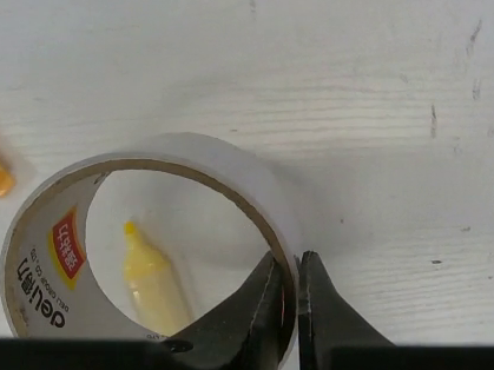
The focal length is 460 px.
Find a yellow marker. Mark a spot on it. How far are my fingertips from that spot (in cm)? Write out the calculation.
Where the fingertips would meet: pixel (293, 263), depth ≈ 14.9 cm
Yellow marker: pixel (152, 275), depth ≈ 22.6 cm
Ahead = object depth − fingertip depth = 22.6 − 14.9 = 7.7 cm
Right of the fingertips ≈ -7.2 cm
Down from the fingertips ≈ 1.4 cm
Distance = √(ahead² + right² + down²) = √(7.7² + (-7.2)² + 1.4²) = 10.6 cm
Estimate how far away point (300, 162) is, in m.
0.229
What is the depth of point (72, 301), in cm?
15.3
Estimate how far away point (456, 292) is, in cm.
23.4
